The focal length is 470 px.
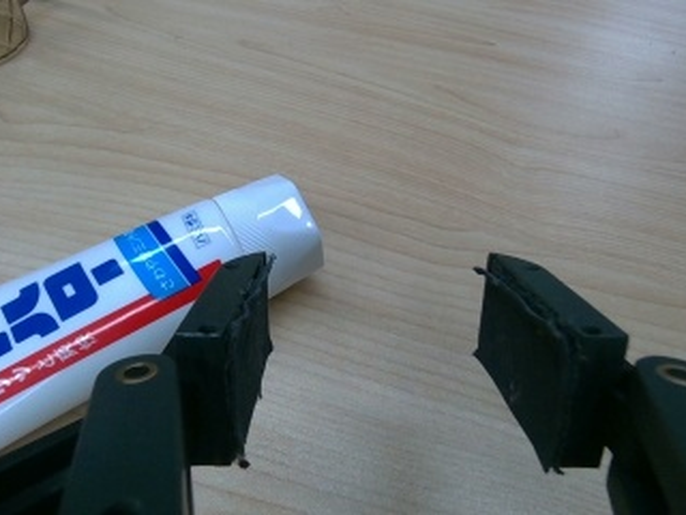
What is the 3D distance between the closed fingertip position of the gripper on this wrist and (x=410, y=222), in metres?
0.09

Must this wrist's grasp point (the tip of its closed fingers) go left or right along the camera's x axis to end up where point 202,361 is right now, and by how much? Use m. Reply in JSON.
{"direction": "left", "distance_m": 0.029}

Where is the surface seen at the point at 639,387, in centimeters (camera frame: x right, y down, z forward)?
(4.2, 1.9, 6.7)

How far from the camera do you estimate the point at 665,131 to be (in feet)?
0.80

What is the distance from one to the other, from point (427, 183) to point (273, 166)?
0.229ft

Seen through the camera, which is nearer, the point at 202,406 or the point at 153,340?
the point at 202,406

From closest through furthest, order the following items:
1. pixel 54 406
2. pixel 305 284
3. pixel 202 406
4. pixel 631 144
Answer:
pixel 202 406
pixel 54 406
pixel 305 284
pixel 631 144

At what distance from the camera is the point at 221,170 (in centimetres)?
20.7

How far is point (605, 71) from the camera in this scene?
27.3 cm

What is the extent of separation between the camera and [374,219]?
19.6 centimetres

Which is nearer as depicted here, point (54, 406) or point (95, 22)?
point (54, 406)

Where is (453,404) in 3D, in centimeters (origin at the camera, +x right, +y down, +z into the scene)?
(3.6, 4.8, 15.2)

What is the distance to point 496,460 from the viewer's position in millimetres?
143

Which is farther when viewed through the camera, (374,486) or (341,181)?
(341,181)

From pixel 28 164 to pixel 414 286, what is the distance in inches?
6.91

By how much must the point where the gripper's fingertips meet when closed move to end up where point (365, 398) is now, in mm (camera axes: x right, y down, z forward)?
(0, 39, 39)

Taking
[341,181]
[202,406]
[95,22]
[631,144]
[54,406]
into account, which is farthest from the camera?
[95,22]

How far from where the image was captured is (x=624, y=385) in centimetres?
7.1

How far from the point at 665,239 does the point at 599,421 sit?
0.533 ft

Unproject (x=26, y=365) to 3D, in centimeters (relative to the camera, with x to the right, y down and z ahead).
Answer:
(-8.5, 2.9, 12.4)

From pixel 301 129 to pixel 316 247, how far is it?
0.10 metres

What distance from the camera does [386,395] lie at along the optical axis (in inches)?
5.99

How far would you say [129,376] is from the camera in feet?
0.23

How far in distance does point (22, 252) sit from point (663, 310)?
24.6 cm

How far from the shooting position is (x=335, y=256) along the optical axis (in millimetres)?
184

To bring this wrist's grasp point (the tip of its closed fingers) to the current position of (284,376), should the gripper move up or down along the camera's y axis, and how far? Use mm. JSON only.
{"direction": "down", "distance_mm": 33}

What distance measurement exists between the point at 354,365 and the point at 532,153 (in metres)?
0.14
